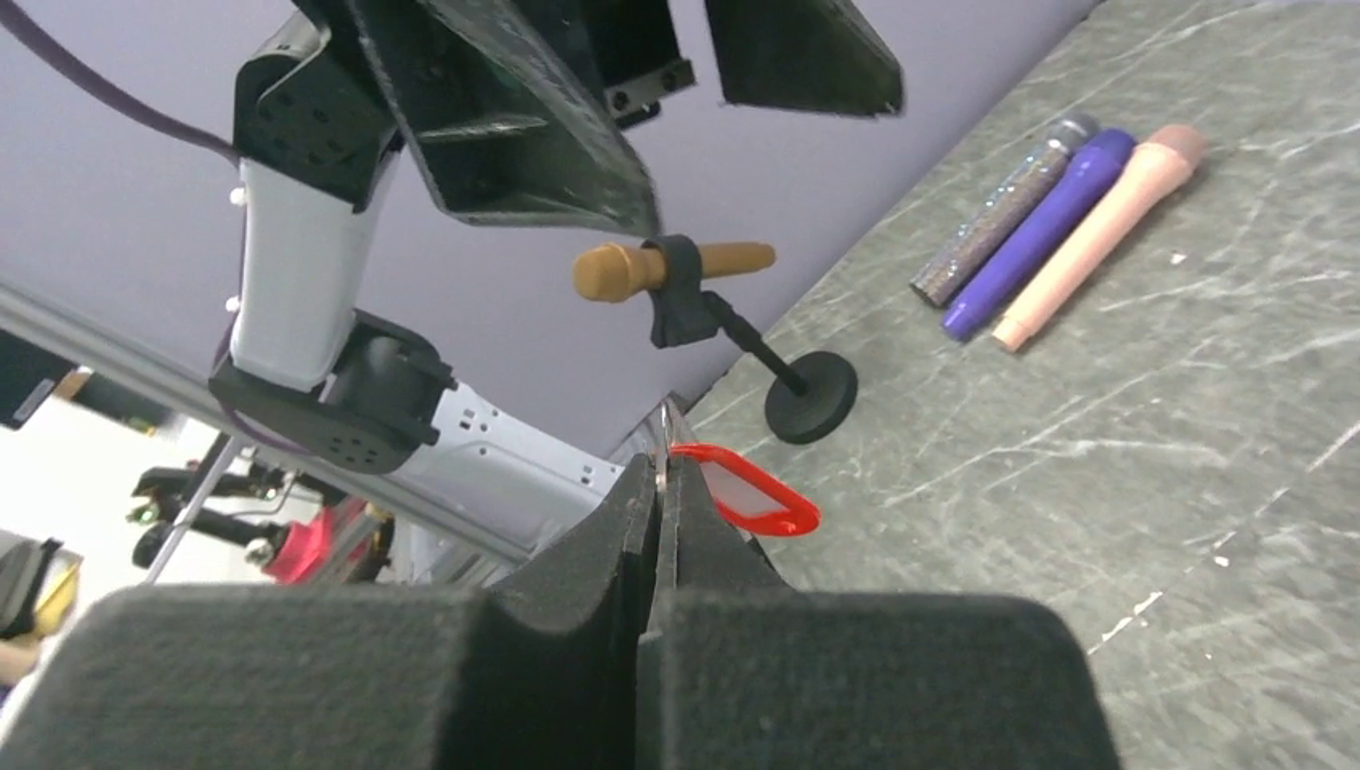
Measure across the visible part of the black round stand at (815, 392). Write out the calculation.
Physical size ≈ 11.0 cm
Edges: (776, 437), (846, 359)
Size in pixels = sqrt((846 - 776)^2 + (437 - 359)^2) = 105 px
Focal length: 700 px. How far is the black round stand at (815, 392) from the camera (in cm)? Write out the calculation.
Depth = focal length * physical size / size in pixels = 700 * 11.0 / 105 = 73.3 cm
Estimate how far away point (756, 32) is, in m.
0.203
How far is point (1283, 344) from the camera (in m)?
0.482
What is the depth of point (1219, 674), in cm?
40.7
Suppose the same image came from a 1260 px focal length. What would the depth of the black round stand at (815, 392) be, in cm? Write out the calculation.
Depth = focal length * physical size / size in pixels = 1260 * 11.0 / 105 = 132.0 cm
